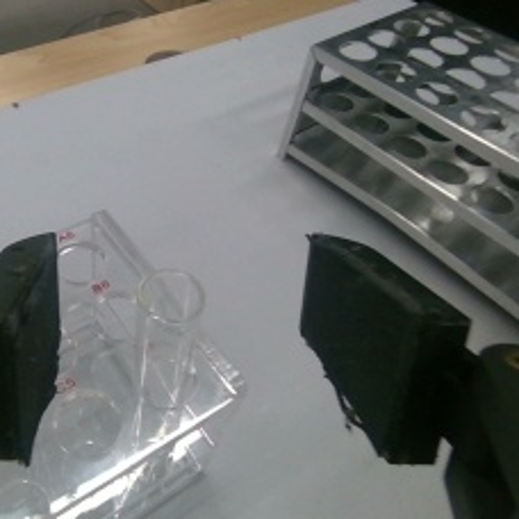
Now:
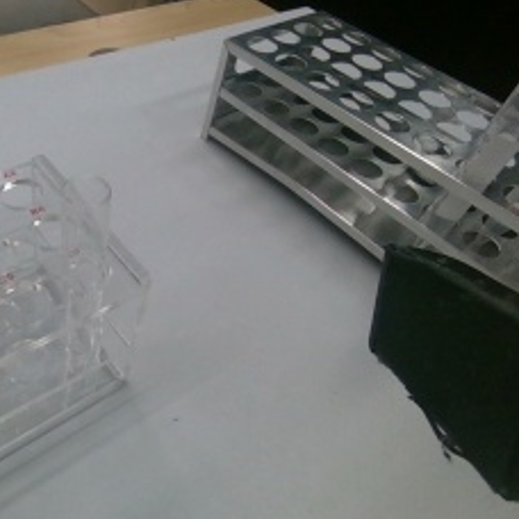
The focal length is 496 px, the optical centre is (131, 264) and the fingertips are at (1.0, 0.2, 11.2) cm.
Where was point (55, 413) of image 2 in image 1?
[124, 514]
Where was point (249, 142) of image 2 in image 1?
[330, 158]
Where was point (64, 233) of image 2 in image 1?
[135, 316]
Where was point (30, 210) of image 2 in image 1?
[92, 286]
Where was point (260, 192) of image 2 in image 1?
[349, 220]
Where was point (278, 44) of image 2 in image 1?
[378, 49]
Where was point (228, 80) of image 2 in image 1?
[312, 92]
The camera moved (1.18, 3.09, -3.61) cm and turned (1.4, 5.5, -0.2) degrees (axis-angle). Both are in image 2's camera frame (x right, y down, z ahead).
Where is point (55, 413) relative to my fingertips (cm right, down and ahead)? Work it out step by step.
In image 1: (124, 514)
Lens distortion: small
With the camera's turn undone = (124, 514) rotated by (-1.4, -5.5, 0.2) degrees = (75, 531)
Shift in y = 531 − 413 = 118 px
Pixels from centre = 531 − 264 = 267 px
Depth = (focal length × move down − pixels from centre × move ahead) ÷ shift = (496 × 3.09 − 267 × (-3.61)) ÷ 118 = (1532.64 − (-963.87)) ÷ 118 = 2496.51 ÷ 118 = 21.2 cm
Right of the camera = (x − centre x) × depth ÷ focal length = (55 − 131) × 21.2 ÷ 496 = -3.2 cm
Down from the camera = (y − centre y) × depth ÷ focal length = (413 − 264) × 21.2 ÷ 496 = 6.4 cm
Offset = (right, down, depth) − fingertips = (-3.2, 6.4, 21.2) − (1.0, 0.2, 11.2) = (-4.2, 6.2, 10.0) cm
Would closing now pinch that exact spot? no
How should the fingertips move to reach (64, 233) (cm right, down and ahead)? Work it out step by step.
In image 1: (135, 316)
Lens distortion: small
With the camera's turn undone = (135, 316) rotated by (-1.4, -5.5, 0.2) degrees = (87, 328)
Shift in y = 328 − 233 = 95 px
Pixels from centre = 328 − 264 = 64 px
Depth = (focal length × move down − pixels from centre × move ahead) ÷ shift = (496 × 3.09 − 64 × (-3.61)) ÷ 95 = (1532.64 − (-231.04)) ÷ 95 = 1763.68 ÷ 95 = 18.6 cm
Right of the camera = (x − centre x) × depth ÷ focal length = (64 − 131) × 18.6 ÷ 496 = -2.5 cm
Down from the camera = (y − centre y) × depth ÷ focal length = (233 − 264) × 18.6 ÷ 496 = -1.2 cm
Offset = (right, down, depth) − fingertips = (-2.5, -1.2, 18.6) − (1.0, 0.2, 11.2) = (-3.5, -1.4, 7.4) cm
Would closing now pinch that exact spot? no
